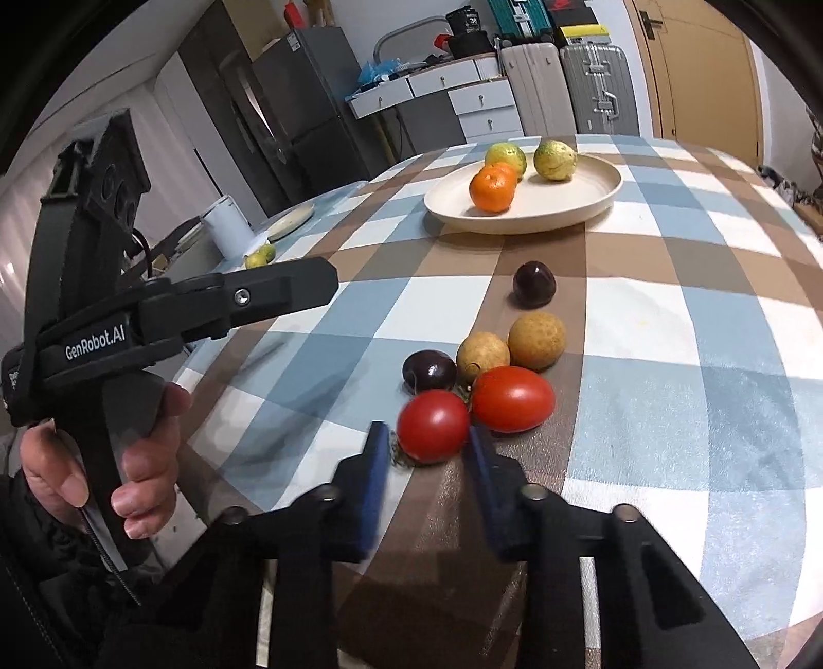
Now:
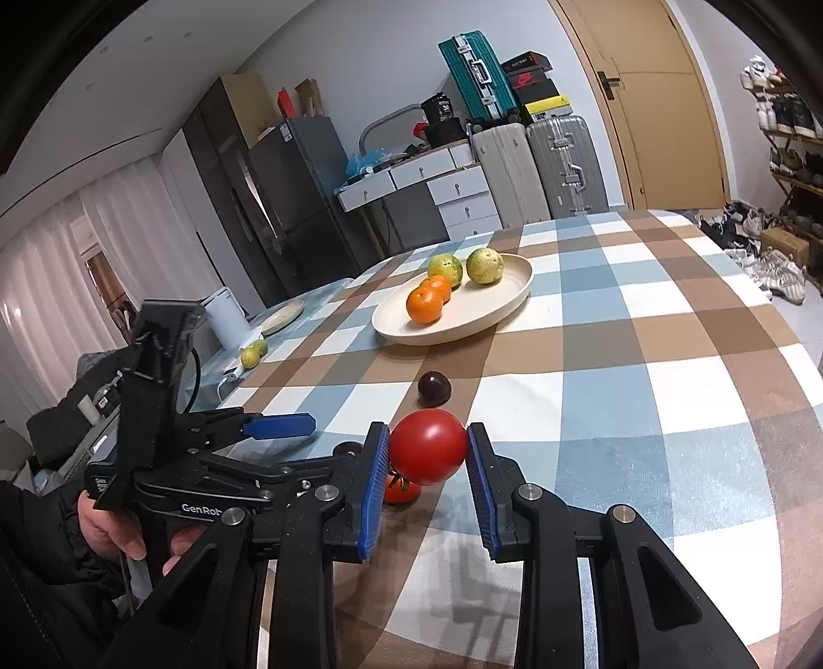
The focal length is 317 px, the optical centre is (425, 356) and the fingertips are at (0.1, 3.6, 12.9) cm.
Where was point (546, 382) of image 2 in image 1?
[666, 295]
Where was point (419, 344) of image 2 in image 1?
[492, 232]
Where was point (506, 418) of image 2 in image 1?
[631, 331]
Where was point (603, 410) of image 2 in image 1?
[732, 338]
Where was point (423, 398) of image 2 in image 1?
[521, 293]
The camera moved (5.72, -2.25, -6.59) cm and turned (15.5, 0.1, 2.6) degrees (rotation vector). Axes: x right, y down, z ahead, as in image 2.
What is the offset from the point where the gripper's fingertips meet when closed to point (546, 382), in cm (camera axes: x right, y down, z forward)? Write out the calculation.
In image 1: (666, 295)
Lens distortion: too large to triangulate
Depth by eye ~ 22.0 cm
Right of the camera ~ 8.9 cm
Down from the camera ~ 1.9 cm
From the fingertips = (right, down, depth) - fingertips = (8.9, 1.9, 22.0) - (0.1, 3.6, 12.9) = (8.8, -1.7, 9.1) cm
Would closing now pinch that exact spot? no
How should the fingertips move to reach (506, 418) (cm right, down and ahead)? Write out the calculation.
In image 1: (631, 331)
Lens distortion: too large to triangulate
Depth by eye ~ 20.8 cm
Right of the camera ~ 5.5 cm
Down from the camera ~ 4.2 cm
From the fingertips = (right, down, depth) - fingertips = (5.5, 4.2, 20.8) - (0.1, 3.6, 12.9) = (5.4, 0.6, 7.9) cm
Would closing now pinch that exact spot? no
